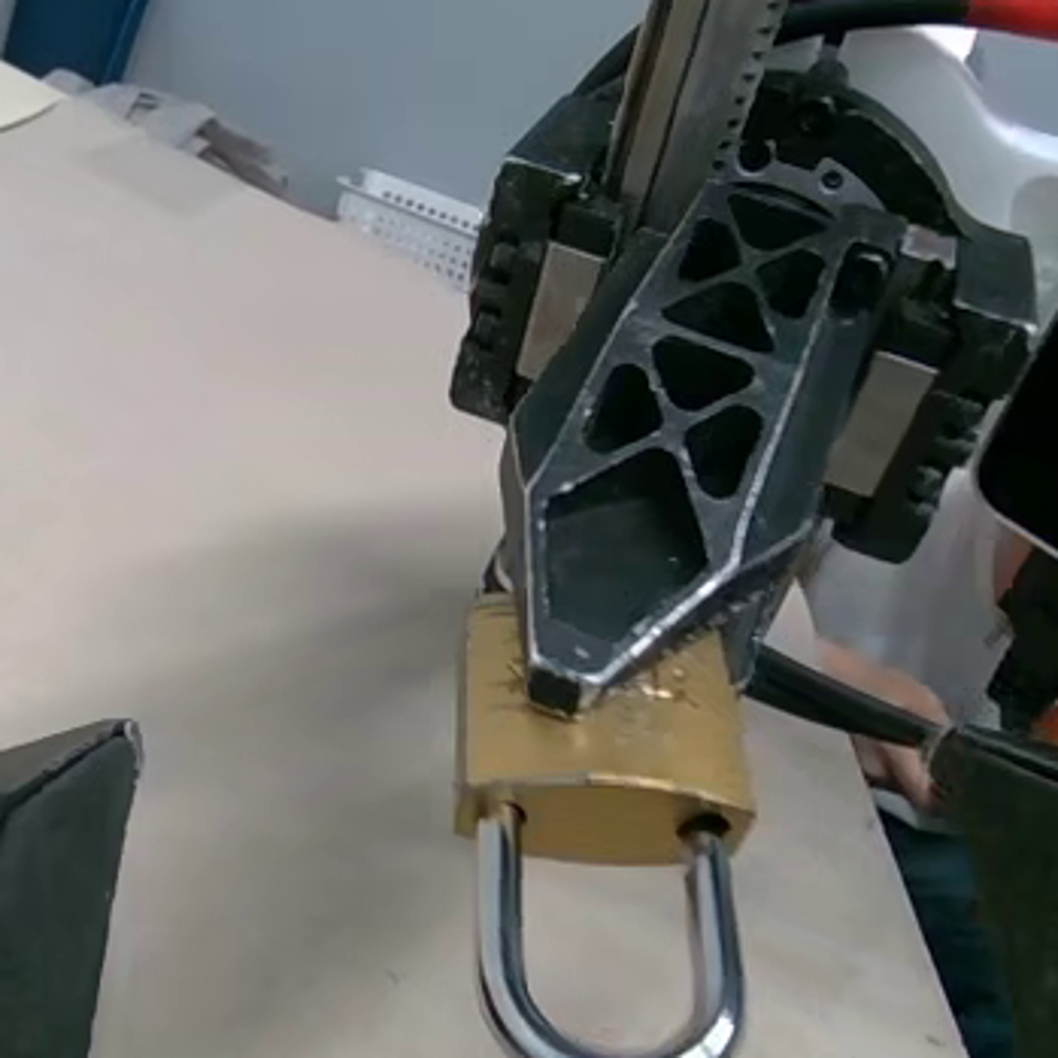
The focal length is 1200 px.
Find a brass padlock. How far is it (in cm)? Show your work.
Location: (635, 783)
Edges: (480, 848), (729, 848)
Size in pixels = 729 - 480 = 249 px
Real size ~ 2.1 cm
Depth = focal length * real size / size in pixels = 1200 * 2.1 / 249 = 10.1 cm
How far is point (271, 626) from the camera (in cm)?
29.6
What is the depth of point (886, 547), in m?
0.160
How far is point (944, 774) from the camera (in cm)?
9.9
